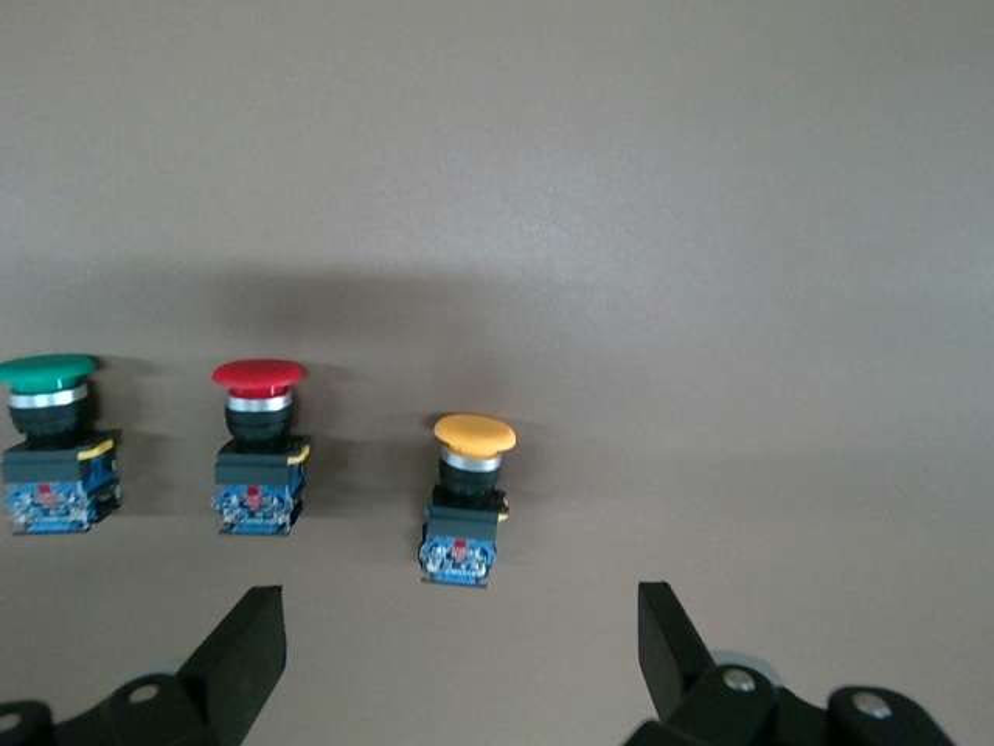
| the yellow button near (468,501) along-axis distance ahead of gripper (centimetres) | 12.4 |
